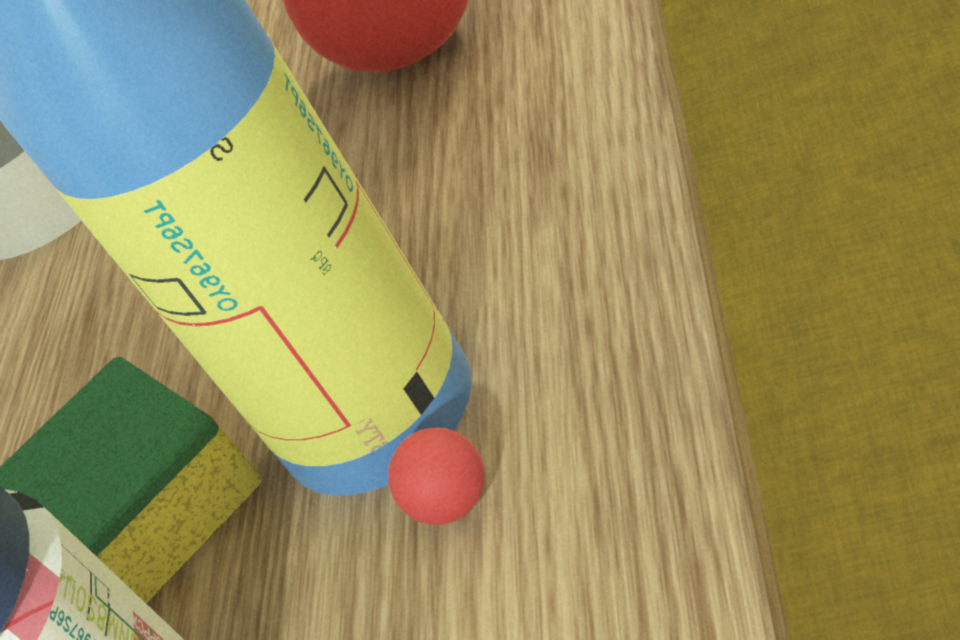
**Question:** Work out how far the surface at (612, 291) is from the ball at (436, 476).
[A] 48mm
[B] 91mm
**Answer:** B

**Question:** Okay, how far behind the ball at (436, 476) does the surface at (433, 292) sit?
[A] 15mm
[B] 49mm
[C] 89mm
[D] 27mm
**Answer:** C

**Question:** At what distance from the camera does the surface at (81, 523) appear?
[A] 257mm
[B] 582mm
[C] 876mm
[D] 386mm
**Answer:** D

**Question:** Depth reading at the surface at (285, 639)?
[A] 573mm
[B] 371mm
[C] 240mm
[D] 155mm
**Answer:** B

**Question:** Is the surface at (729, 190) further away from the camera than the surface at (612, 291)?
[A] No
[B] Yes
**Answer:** B

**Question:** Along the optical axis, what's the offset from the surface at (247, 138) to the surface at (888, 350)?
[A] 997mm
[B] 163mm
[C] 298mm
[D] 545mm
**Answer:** A

